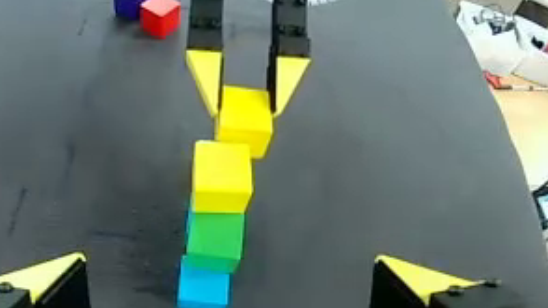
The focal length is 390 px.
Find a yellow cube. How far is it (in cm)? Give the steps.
Pixel: (245, 118)
Edge pixels: (219, 116), (272, 127)
Span in pixels = sqrt((272 - 219)**2 + (127 - 116)**2) = 54 px
True span ~ 3.1 cm
Depth = focal length * true span / span in pixels = 390 * 3.1 / 54 = 22.4 cm
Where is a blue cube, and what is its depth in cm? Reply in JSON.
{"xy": [204, 292], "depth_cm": 22.1}
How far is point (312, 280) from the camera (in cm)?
26.4
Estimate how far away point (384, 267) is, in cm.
9.4
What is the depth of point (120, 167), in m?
0.30
